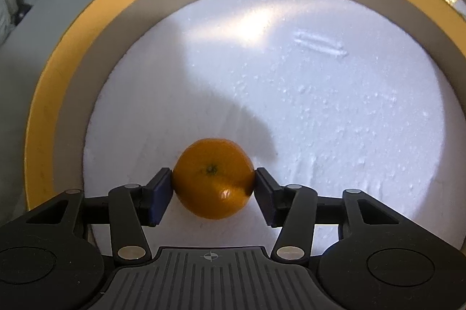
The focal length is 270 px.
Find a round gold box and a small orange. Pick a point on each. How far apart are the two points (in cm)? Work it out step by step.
Round gold box: at (39, 117), depth ~ 13.8 cm
Small orange: at (212, 178), depth ~ 12.4 cm
Difference in the image plane ~ 10.9 cm
Depth difference = 13.8 - 12.4 = 1.4 cm
Straight-line distance = sqrt(difference in the image plane**2 + depth difference**2) = sqrt(10.9**2 + 1.4**2) = 11.0 cm
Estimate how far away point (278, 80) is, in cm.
21.3
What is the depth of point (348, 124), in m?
0.19
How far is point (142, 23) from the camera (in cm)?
24.1
